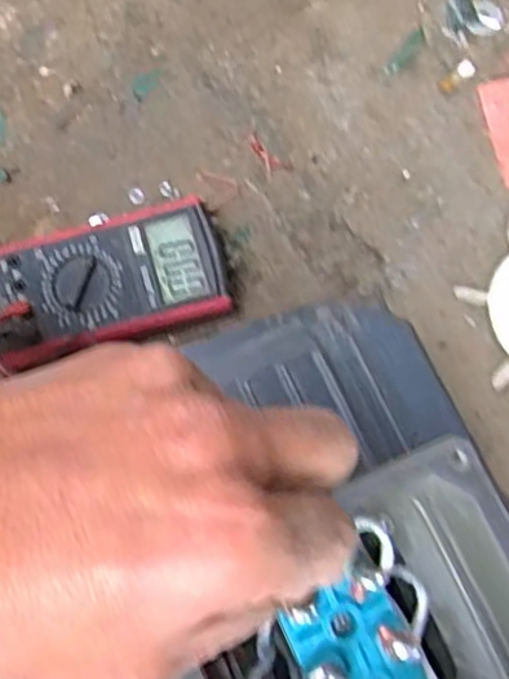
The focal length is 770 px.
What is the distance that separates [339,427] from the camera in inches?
8.71

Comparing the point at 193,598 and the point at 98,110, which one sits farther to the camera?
the point at 98,110

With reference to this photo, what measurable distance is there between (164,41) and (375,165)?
0.20m

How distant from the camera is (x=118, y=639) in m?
0.17

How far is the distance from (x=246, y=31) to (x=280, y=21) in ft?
0.10

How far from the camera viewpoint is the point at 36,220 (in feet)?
1.94

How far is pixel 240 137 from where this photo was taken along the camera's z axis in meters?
0.62

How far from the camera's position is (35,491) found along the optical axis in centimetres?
17.0

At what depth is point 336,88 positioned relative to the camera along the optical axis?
2.086 feet

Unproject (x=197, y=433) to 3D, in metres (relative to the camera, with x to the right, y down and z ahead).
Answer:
(-0.014, 0.022, 0.181)

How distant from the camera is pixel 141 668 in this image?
18.4 cm

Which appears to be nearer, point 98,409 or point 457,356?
point 98,409

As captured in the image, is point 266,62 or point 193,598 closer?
point 193,598

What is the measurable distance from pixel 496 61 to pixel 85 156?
0.35 m

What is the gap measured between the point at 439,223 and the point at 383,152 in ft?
0.24

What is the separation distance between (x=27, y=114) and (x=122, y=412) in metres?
0.49

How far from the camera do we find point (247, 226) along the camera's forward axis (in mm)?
602

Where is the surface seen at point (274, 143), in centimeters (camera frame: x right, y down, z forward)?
(1.5, -15.8, 61.9)

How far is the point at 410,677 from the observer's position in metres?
0.28

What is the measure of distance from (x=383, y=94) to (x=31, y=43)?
0.30m

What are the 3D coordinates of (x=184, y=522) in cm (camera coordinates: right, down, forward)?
(-1.6, 4.0, 17.1)
